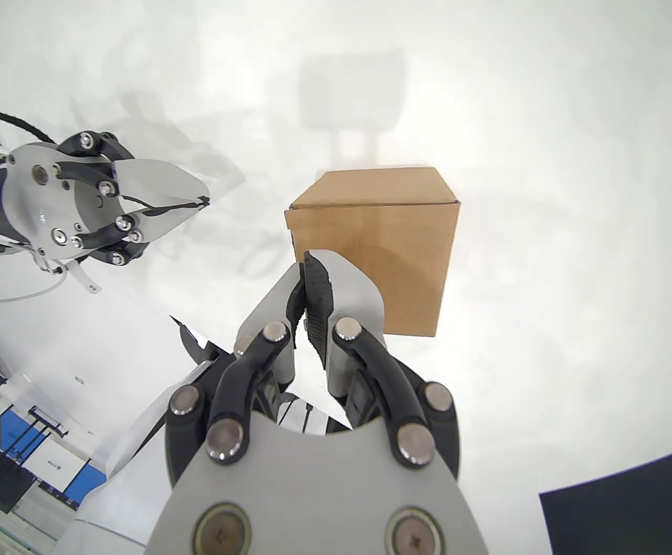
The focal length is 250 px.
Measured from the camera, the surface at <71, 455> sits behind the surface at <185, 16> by 142.5 inches.
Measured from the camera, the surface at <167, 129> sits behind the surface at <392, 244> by 3.9 inches.
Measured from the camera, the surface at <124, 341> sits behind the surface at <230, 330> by 53.4 inches.
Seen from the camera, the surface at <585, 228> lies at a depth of 6.6 inches.
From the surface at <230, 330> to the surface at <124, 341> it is 76.4 inches.
